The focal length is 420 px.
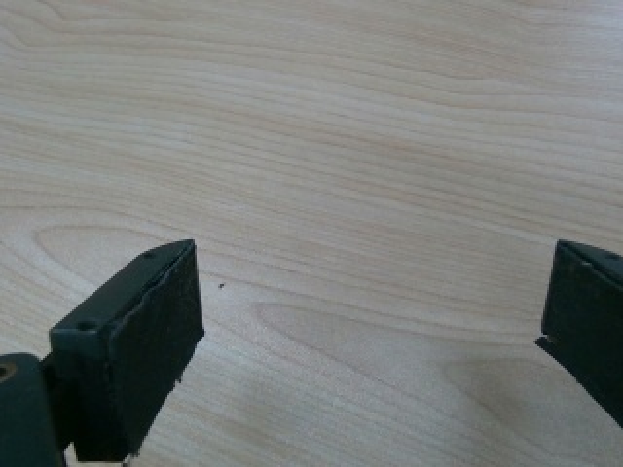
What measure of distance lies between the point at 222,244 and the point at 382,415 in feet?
0.25

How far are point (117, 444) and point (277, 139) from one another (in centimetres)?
12.9

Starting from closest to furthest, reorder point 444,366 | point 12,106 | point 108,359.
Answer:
point 108,359
point 444,366
point 12,106

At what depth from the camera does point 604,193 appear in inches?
5.67

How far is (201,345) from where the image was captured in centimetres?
12.9

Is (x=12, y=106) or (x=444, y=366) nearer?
(x=444, y=366)

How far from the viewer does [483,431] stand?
10.9 centimetres

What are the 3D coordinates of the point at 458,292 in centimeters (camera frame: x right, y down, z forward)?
(4.6, 1.9, 13.0)

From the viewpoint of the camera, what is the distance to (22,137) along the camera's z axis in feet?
0.61

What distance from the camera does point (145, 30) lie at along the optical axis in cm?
22.3

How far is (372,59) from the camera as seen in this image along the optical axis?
19.4cm

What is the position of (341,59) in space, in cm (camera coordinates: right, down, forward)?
(1.4, -8.1, 19.6)

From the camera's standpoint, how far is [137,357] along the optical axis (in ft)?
0.23

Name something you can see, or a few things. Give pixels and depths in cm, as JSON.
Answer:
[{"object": "table", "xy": [361, 176], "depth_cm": 15.8}]

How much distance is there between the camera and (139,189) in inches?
6.48

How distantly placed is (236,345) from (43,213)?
0.309 ft

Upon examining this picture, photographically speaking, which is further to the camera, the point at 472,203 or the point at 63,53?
the point at 63,53

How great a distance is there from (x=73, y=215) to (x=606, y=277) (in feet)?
0.55
